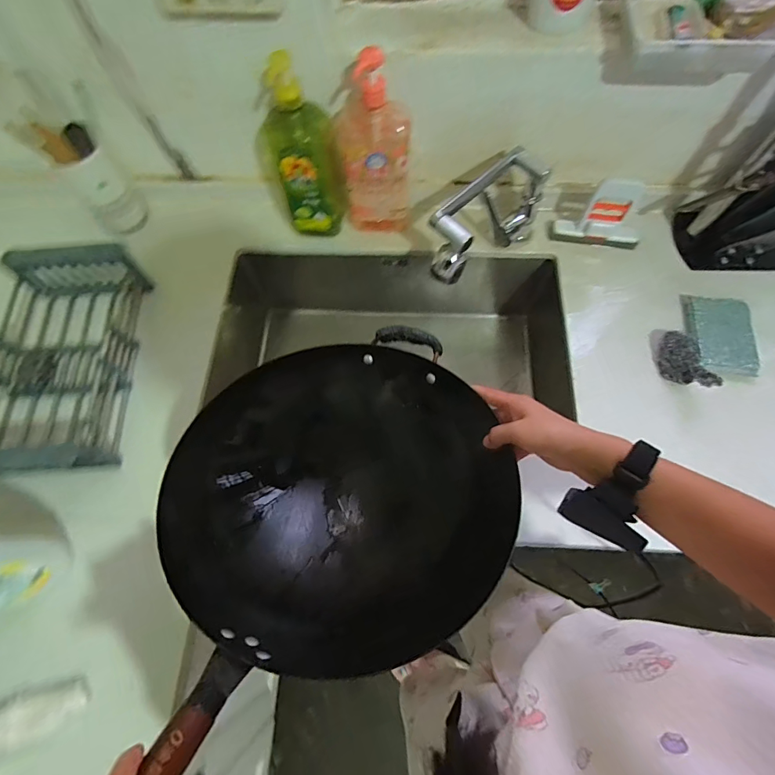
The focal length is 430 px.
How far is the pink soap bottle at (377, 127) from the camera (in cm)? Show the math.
Edge pixels: (372, 45), (372, 232)
True size ~ 29.6 cm
Size in pixels = 232 - 45 = 187 px
Distance = focal length * true size / size in pixels = 430 * 29.6 / 187 = 68.1 cm
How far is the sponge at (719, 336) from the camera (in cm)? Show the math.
Edge pixels: (721, 298), (721, 376)
True size ~ 12.3 cm
Size in pixels = 376 - 298 = 78 px
Distance = focal length * true size / size in pixels = 430 * 12.3 / 78 = 67.8 cm
